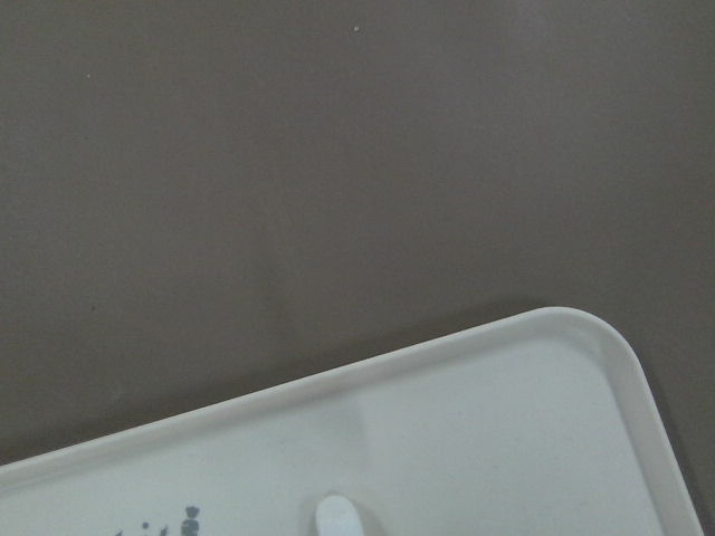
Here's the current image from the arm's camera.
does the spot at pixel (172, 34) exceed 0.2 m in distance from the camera Yes
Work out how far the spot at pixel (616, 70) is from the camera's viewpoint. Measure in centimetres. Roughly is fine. Approx. 25 cm
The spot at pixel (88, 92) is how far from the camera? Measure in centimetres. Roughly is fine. Approx. 25 cm
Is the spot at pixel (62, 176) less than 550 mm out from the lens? Yes
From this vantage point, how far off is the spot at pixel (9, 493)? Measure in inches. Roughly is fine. Approx. 8 in
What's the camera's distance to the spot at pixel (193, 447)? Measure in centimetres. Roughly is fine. Approx. 21 cm
